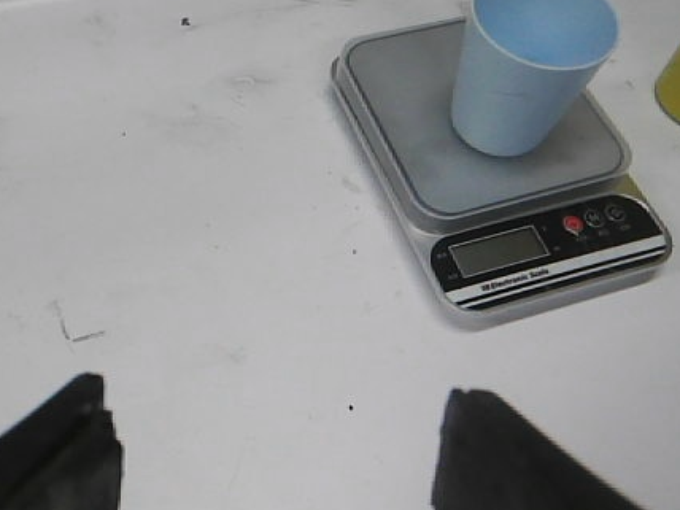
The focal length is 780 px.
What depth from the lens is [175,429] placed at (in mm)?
384

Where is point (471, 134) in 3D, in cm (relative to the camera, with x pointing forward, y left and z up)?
(44.6, -7.4, 6.8)

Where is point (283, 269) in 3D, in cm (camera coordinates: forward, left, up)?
(44.2, 3.2, -0.8)

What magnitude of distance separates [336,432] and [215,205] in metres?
0.154

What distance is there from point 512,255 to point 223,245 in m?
0.163

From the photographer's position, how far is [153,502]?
1.194ft

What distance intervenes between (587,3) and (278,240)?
208 mm

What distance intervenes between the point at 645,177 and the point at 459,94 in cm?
15.7

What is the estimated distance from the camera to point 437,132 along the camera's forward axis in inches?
18.16

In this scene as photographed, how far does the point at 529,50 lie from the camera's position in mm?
452

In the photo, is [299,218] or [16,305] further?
[299,218]

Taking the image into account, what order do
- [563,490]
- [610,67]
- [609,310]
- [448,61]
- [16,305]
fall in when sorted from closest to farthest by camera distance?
[563,490]
[16,305]
[609,310]
[448,61]
[610,67]

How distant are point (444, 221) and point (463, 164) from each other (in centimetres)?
4.0

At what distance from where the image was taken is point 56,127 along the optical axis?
47.7 cm

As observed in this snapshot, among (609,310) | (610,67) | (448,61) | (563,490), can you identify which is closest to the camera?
(563,490)

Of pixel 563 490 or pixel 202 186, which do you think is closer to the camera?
pixel 563 490

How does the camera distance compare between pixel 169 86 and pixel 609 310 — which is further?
pixel 169 86

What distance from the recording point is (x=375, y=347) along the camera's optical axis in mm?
422

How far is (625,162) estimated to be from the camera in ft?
1.540

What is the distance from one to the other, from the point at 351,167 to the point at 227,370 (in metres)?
0.157

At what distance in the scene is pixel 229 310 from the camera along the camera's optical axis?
1.390 ft

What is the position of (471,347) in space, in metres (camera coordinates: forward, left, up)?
(0.431, -0.071, -0.050)

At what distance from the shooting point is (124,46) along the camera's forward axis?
1.711ft
